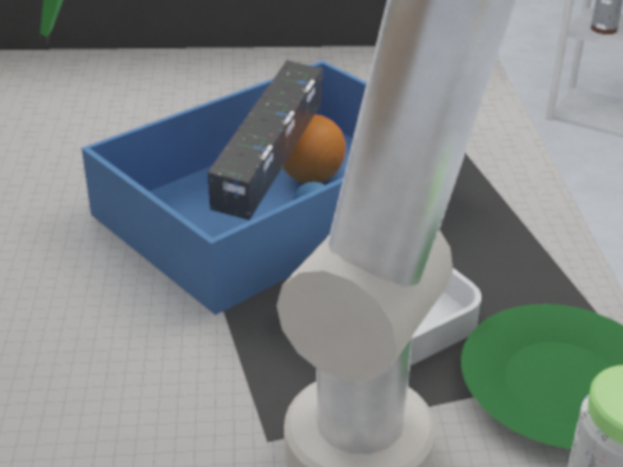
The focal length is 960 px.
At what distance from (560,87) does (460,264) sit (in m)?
1.938

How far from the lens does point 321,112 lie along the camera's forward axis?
1.091 meters

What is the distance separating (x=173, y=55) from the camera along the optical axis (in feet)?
4.081

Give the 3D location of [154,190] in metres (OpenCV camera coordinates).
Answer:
(-0.158, -0.043, 0.973)

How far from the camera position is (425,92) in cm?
47.8

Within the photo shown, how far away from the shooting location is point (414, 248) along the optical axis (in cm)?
54.7

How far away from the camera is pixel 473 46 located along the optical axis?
462 mm

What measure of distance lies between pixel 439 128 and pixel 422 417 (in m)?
0.260

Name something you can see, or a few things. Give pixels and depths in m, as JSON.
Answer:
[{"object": "box", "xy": [265, 141], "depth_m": 0.855}, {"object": "plate", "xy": [547, 365], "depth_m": 0.765}]

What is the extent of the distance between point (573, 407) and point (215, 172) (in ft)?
1.149

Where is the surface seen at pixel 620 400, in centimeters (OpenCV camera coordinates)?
(18.3, 9.9, 56.3)

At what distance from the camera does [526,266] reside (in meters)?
0.879

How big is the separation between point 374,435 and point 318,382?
0.051m

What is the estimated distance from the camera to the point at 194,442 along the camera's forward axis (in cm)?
70.4

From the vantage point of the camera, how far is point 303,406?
684 mm
